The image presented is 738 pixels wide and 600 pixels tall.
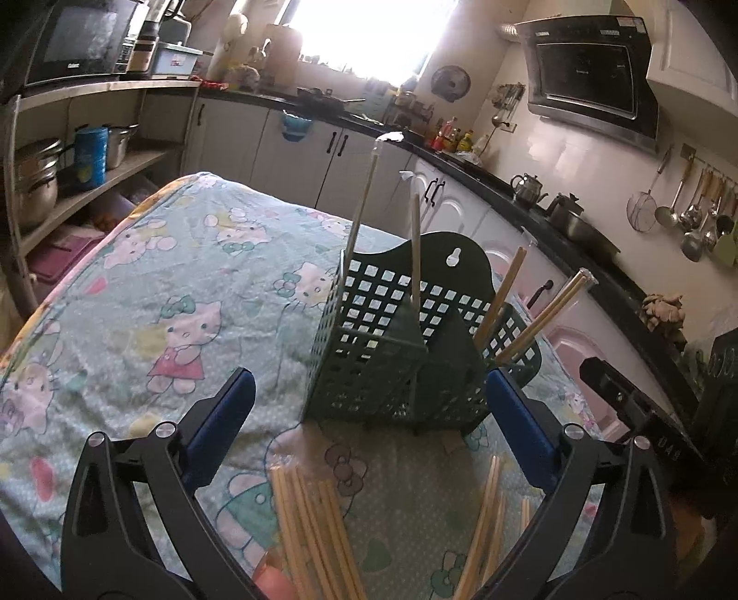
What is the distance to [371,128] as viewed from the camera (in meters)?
1.359

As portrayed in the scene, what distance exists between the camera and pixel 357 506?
170 mm

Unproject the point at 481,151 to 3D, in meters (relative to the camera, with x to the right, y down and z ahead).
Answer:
(0.742, -0.939, 1.594)

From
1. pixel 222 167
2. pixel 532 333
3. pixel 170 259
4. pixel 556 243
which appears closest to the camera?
pixel 532 333

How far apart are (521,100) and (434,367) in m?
2.042

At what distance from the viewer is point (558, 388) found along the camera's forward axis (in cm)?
38.3

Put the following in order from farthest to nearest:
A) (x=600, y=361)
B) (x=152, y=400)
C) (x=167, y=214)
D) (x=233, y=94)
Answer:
(x=233, y=94) → (x=167, y=214) → (x=152, y=400) → (x=600, y=361)

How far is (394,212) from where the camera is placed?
5.179ft

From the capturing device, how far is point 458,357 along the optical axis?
211mm

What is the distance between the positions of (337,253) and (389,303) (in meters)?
0.233

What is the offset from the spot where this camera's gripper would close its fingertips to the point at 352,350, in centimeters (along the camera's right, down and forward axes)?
(-0.9, 0.0, 4.4)

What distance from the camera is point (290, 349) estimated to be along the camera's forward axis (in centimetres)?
26.9

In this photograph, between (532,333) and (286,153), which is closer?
(532,333)

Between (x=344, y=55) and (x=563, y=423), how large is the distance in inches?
90.34

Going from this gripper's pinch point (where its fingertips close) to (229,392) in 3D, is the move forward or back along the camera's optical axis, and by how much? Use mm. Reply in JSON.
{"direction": "back", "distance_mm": 33}

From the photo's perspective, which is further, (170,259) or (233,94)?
(233,94)

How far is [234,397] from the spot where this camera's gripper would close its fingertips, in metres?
0.062

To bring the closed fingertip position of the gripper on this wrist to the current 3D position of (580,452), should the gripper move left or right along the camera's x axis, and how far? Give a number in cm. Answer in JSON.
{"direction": "right", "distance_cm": 5.8}

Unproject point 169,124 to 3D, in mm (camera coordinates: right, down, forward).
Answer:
(-1089, -934, 1067)

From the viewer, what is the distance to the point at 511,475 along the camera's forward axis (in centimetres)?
22.8

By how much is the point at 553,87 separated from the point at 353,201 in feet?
4.526

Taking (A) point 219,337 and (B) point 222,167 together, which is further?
(B) point 222,167

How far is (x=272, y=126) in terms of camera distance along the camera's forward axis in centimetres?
125.0

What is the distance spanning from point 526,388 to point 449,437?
0.185m

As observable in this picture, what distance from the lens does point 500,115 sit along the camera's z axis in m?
1.549

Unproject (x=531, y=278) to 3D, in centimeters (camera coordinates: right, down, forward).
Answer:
(41.7, -4.2, 64.4)

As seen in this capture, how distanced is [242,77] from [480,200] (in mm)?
1641
